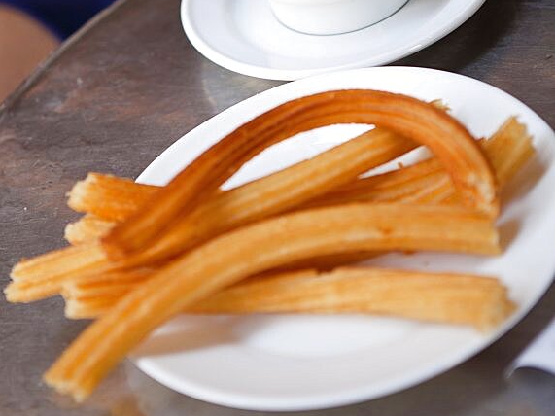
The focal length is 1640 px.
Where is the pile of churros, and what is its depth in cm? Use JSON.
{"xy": [282, 229], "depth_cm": 57.9}
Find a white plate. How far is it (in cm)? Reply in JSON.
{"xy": [379, 44], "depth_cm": 71.3}
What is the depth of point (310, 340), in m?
0.576
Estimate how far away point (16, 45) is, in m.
0.984
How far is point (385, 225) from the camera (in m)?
0.574
